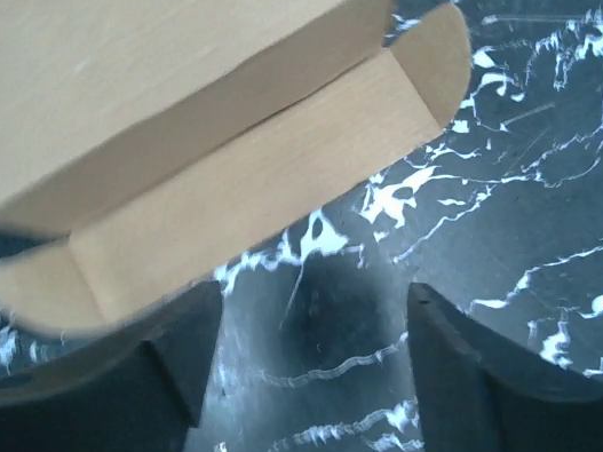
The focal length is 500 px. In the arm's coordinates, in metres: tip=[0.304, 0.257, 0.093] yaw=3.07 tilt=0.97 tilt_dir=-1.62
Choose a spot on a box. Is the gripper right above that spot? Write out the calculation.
Box: at (151, 234)
Spot straight below the gripper: (321, 288)
Error right in the image ≈ -0.079 m
Error up in the image ≈ 0.025 m
Image right, in the arm's axes = (cos(yaw), sin(yaw)) = (cos(3.07), sin(3.07)) = (-0.997, 0.072)
Image up, in the arm's axes = (-sin(yaw), cos(yaw)) = (-0.072, -0.997)
Move = error right * image right + error up * image up = -0.079 * (-0.997, 0.072) + 0.025 * (-0.072, -0.997) = (0.077, -0.031) m
New position = tip + move = (0.304, 0.257) + (0.077, -0.031) = (0.381, 0.226) m
Distance to move = sqrt(0.077^2 + (-0.031)^2) = 0.083 m
Lined up (within 0.02 m)? 0.083 >= 0.02, so no
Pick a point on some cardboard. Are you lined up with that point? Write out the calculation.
Cardboard: at (80, 68)
Spot straight below the gripper: (321, 288)
Error right in the image ≈ -0.086 m
Error up in the image ≈ 0.082 m
Image right, in the arm's axes = (cos(yaw), sin(yaw)) = (cos(3.07), sin(3.07)) = (-0.997, 0.072)
Image up, in the arm's axes = (-sin(yaw), cos(yaw)) = (-0.072, -0.997)
Move = error right * image right + error up * image up = -0.086 * (-0.997, 0.072) + 0.082 * (-0.072, -0.997) = (0.080, -0.088) m
New position = tip + move = (0.304, 0.257) + (0.080, -0.088) = (0.384, 0.169) m
Distance to move = sqrt(0.080^2 + (-0.088)^2) = 0.119 m
Lined up (within 0.02 m)? 0.119 >= 0.02, so no
